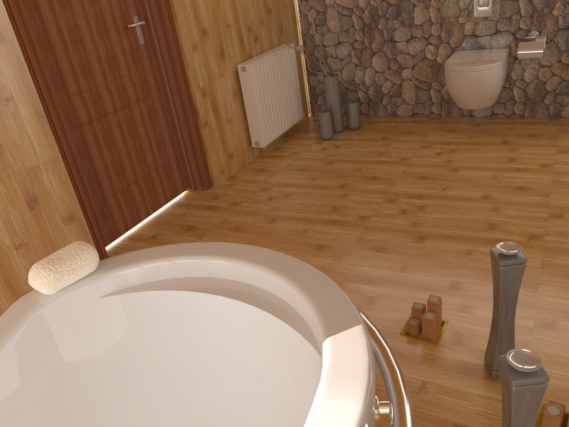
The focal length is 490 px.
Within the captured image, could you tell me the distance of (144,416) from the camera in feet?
4.33

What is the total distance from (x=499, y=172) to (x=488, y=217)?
21.9 inches

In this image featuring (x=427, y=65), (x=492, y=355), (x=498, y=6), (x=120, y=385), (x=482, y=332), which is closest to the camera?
(x=120, y=385)

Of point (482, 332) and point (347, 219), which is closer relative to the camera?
point (482, 332)

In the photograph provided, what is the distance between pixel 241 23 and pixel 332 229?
1711mm

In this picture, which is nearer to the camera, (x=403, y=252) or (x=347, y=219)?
(x=403, y=252)

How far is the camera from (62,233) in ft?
7.66

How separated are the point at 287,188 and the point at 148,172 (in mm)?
869

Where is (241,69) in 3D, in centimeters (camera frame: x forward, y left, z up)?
(338, 29, 99)

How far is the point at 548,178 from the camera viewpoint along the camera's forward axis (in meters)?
2.76

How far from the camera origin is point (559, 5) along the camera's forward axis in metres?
3.21

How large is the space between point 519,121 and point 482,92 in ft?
1.75

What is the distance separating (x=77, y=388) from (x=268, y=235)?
1.53m

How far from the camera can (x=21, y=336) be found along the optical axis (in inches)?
42.9

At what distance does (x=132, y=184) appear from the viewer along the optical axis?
9.54 feet

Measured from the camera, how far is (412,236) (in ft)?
8.00

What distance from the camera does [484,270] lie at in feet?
6.92

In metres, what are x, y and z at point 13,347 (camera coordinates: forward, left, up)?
(1.07, 0.59, -0.29)

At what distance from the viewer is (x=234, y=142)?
3.49m

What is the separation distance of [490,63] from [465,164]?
2.29ft

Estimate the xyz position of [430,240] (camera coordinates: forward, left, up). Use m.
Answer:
(2.38, -0.71, -0.13)

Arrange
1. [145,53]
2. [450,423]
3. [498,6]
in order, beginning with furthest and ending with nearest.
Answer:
[498,6] → [145,53] → [450,423]

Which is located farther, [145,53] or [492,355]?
[145,53]
